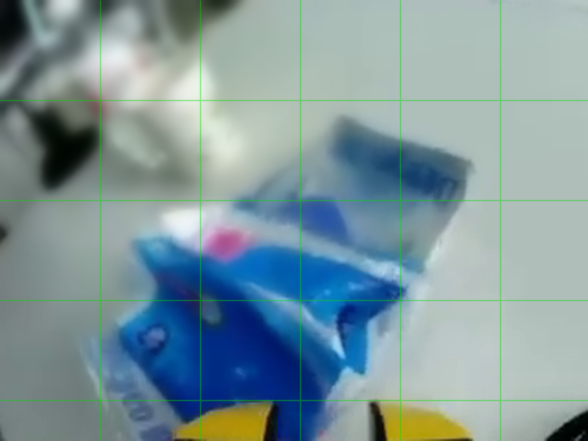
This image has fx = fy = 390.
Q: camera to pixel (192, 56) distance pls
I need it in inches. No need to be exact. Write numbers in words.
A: ten inches
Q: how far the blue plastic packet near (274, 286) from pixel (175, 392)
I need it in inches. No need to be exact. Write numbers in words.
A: three inches
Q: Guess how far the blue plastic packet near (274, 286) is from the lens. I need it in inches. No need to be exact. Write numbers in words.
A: six inches
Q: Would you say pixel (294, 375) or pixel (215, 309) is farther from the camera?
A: pixel (215, 309)
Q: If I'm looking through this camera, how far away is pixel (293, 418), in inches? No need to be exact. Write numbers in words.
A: five inches
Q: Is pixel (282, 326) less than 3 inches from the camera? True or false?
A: false
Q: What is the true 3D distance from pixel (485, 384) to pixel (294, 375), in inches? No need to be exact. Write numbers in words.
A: three inches
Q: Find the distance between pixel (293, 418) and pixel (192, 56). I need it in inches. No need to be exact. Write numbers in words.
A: nine inches
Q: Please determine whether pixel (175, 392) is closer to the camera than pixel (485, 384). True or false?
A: false
